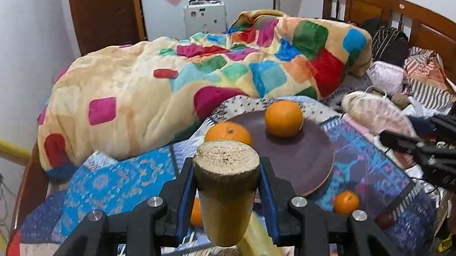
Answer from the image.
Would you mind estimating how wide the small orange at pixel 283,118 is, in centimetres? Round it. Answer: 6 cm
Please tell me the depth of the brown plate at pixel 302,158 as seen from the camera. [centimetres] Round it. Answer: 29 cm
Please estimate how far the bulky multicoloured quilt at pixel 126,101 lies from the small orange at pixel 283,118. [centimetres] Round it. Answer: 42 cm
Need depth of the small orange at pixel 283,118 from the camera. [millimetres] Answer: 311 mm
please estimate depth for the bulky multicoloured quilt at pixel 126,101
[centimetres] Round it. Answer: 51 cm
